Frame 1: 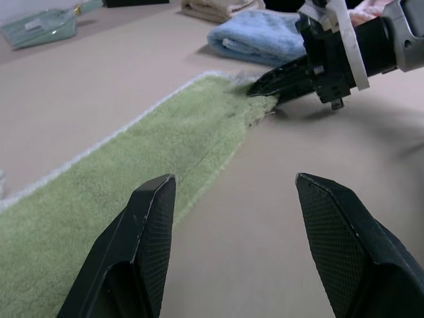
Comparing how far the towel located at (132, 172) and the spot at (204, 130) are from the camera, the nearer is the towel located at (132, 172).
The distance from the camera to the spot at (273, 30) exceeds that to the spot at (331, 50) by 17.9cm.
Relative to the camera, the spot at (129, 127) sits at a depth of 25.4cm.
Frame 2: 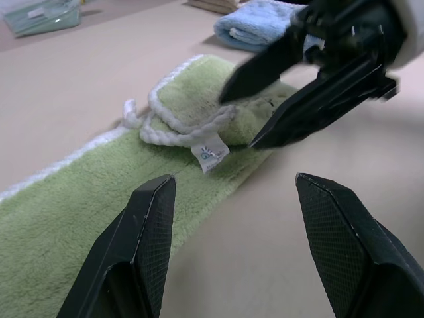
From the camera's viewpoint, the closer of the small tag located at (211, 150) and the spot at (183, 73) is the small tag located at (211, 150).
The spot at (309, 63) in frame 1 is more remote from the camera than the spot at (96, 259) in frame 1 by 17.7cm.
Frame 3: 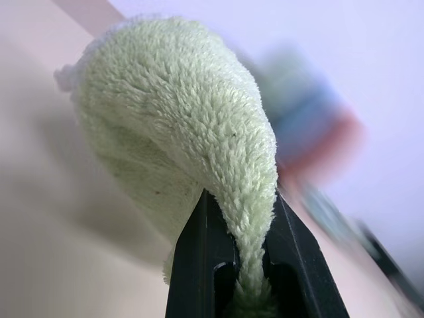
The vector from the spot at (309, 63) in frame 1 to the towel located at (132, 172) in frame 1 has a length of 18.2cm.
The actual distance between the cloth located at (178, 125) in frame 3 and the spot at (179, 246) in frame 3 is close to 3.1cm.
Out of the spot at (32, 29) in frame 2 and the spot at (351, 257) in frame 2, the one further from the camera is the spot at (32, 29) in frame 2.
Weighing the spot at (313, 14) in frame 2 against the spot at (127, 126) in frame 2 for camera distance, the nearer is the spot at (313, 14) in frame 2.
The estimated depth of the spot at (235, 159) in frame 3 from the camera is 6.4cm.
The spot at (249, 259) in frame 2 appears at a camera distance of 14.1cm.
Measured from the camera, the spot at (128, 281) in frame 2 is 6.0cm away.
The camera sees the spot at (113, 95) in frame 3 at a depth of 8.2cm.
